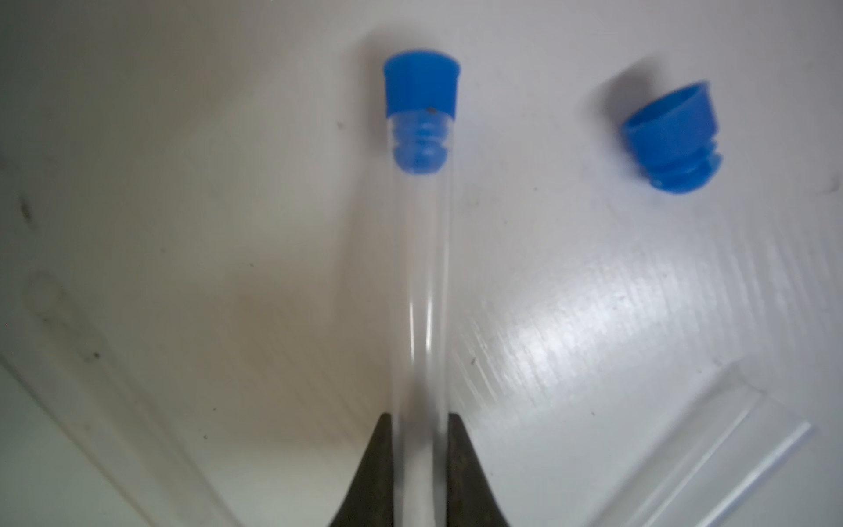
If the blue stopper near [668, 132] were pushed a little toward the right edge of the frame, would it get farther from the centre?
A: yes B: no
A
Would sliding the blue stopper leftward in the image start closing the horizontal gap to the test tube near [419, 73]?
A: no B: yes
B
